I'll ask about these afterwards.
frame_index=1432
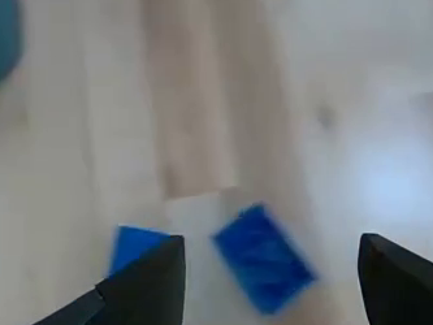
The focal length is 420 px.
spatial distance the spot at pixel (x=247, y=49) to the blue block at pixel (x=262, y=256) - 129 millimeters
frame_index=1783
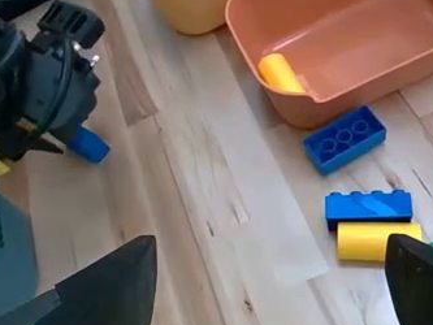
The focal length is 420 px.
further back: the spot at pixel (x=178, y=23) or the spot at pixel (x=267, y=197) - the spot at pixel (x=178, y=23)
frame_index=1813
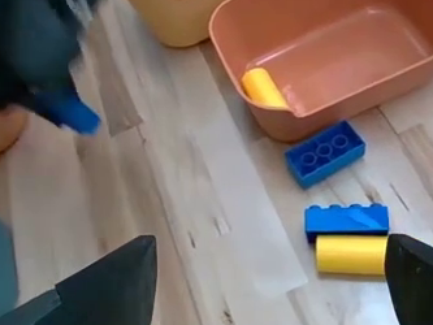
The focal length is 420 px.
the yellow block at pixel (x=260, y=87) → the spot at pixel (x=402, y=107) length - 135 millimeters
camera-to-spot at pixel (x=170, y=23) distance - 468 millimeters
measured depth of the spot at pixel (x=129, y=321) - 85 millimeters
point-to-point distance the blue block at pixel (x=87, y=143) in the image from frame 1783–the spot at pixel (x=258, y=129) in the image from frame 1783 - 176 millimeters
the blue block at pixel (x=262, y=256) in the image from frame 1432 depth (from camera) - 207 millimeters
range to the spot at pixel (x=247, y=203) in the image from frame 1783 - 386 millimeters
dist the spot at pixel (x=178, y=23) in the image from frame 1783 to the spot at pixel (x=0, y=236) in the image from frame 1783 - 291 millimeters
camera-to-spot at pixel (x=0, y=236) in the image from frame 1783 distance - 377 millimeters
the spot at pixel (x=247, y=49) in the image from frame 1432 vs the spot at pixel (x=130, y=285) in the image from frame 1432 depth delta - 186 millimeters
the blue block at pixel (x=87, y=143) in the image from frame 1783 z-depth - 441 millimeters
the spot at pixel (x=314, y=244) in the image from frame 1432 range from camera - 224 millimeters
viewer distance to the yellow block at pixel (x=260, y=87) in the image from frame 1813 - 410 millimeters
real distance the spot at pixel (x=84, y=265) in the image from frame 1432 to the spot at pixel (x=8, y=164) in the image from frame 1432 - 90 millimeters
